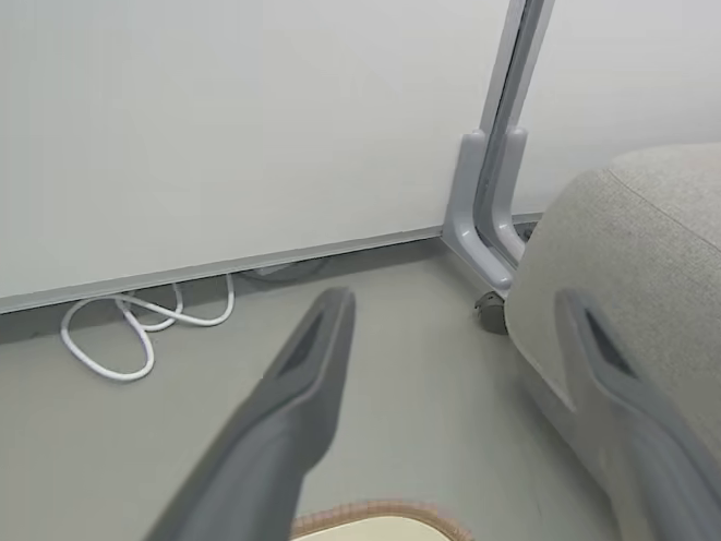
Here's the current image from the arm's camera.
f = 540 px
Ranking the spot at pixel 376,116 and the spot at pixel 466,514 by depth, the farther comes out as the spot at pixel 376,116.
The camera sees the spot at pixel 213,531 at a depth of 67 mm.
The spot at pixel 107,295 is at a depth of 681 mm.
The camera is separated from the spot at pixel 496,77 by 709 mm.
